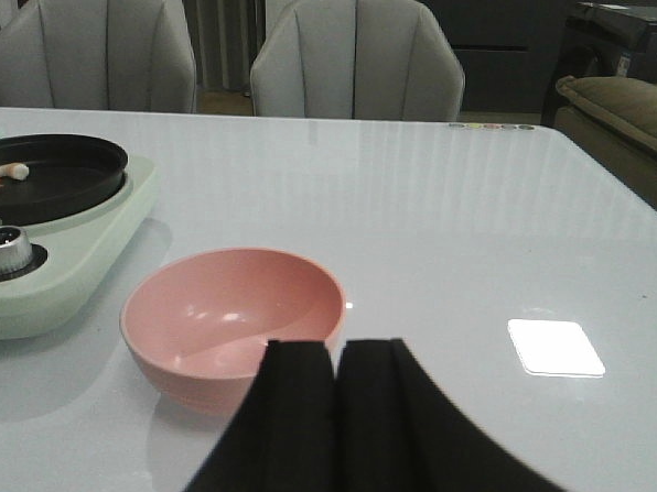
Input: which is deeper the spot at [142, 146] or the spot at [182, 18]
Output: That's the spot at [182, 18].
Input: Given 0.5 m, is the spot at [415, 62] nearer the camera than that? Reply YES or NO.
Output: NO
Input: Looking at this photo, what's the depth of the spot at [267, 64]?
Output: Roughly 1.200 m from the viewpoint.
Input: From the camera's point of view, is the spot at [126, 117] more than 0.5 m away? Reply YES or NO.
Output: YES
